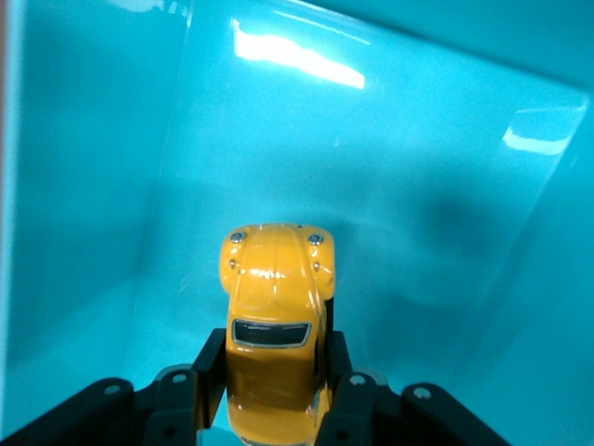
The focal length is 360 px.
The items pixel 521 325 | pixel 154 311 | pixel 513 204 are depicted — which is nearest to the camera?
pixel 513 204

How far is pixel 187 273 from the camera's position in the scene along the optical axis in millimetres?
255

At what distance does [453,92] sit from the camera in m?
0.202

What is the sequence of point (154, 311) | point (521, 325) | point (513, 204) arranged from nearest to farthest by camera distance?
point (513, 204) → point (521, 325) → point (154, 311)

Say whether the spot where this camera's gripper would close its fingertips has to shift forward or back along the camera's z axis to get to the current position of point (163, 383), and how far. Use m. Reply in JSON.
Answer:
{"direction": "back", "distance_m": 0.049}

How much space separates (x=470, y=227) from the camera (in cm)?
22.2

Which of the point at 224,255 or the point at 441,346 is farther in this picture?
the point at 441,346

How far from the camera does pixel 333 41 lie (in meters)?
0.201

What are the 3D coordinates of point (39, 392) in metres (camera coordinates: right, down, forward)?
(-0.142, 0.090, 0.195)

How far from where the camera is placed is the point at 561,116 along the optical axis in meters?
0.197

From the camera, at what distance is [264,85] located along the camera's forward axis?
0.698 feet

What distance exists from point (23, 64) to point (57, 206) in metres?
0.062

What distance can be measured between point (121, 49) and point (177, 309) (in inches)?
6.86

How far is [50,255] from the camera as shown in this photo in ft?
0.561

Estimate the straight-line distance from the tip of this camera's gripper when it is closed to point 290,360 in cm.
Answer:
3.1

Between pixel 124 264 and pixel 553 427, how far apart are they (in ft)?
1.043

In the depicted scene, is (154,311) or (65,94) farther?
(154,311)

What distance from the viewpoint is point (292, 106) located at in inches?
8.44

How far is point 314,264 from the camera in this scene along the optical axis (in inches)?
5.68

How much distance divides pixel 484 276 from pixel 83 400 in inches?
8.69

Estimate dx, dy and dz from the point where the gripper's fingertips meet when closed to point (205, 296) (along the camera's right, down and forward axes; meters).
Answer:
(-0.058, -0.012, 0.094)

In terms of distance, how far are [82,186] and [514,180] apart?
0.236 metres

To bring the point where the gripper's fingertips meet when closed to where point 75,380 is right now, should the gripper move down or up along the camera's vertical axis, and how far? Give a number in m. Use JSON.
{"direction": "down", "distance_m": 0.035}

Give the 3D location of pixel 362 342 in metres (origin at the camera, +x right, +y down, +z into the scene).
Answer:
(0.044, 0.081, 0.254)

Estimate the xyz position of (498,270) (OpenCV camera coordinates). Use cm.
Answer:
(12.6, 2.8, 22.6)

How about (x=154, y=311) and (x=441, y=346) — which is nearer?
(x=441, y=346)

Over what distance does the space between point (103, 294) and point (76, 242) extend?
0.051 metres
